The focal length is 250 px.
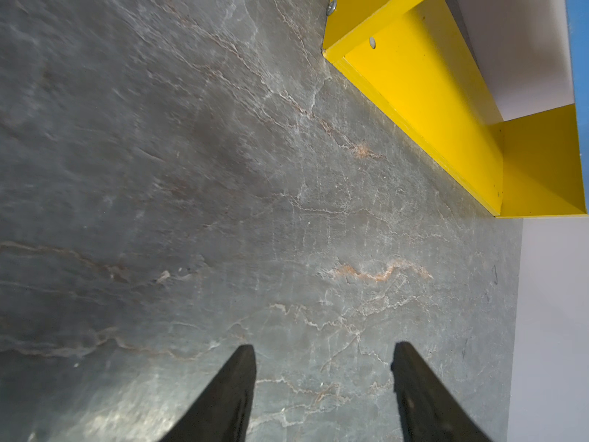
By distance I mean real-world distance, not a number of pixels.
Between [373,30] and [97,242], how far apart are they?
19.3 centimetres

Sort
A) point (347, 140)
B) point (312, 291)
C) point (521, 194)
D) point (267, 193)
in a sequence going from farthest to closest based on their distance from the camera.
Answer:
point (521, 194), point (347, 140), point (312, 291), point (267, 193)

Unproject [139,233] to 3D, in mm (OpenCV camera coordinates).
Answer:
(-70, 5, 122)

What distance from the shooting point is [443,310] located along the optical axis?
12.37 inches

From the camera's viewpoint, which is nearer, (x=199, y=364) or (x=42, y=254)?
(x=42, y=254)

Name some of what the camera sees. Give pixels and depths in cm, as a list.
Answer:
- shelf (440, 96): 29.0 cm
- floor (324, 352): 18.8 cm

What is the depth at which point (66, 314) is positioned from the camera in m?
0.108

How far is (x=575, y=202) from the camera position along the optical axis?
373mm

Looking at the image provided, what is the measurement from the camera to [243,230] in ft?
0.496

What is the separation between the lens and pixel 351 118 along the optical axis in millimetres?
210

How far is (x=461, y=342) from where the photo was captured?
0.350 m

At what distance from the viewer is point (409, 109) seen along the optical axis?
24.6 cm

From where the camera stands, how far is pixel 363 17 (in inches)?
6.18

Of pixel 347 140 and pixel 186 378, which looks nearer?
pixel 186 378

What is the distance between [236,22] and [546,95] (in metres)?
0.651

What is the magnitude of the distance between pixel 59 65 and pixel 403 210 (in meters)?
0.263

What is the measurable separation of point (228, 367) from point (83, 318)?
7.0cm

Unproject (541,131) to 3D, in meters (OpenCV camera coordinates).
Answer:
(0.477, -0.162, 0.428)
